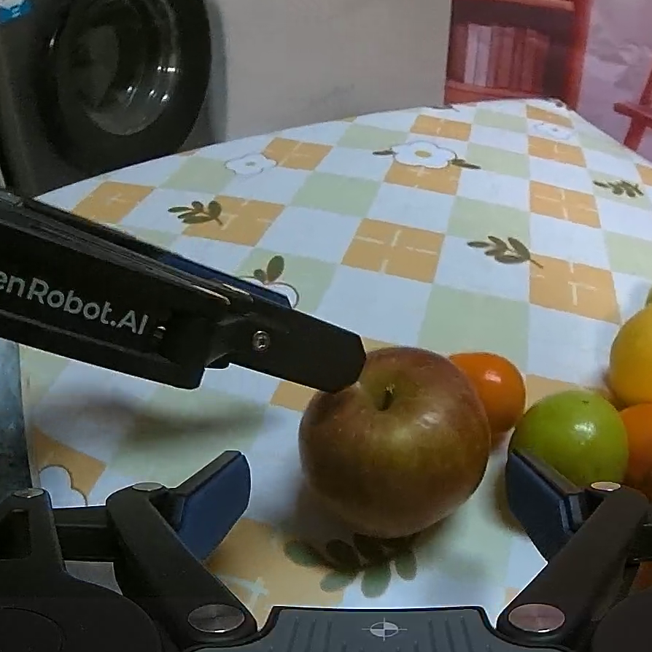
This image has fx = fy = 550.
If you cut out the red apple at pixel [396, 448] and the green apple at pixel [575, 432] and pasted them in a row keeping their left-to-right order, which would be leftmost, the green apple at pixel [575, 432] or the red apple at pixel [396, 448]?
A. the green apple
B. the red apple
B
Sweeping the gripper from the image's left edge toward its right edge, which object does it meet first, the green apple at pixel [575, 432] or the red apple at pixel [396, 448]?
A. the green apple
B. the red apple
B
